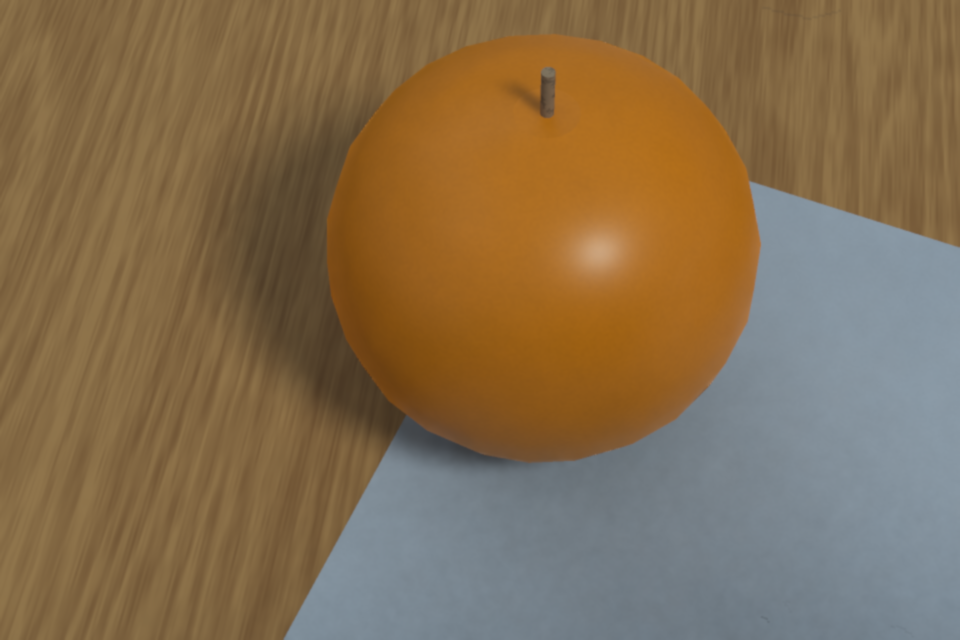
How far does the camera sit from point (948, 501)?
~35.6 cm
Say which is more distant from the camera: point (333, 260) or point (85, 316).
point (85, 316)
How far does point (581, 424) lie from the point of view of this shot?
~32.2 cm
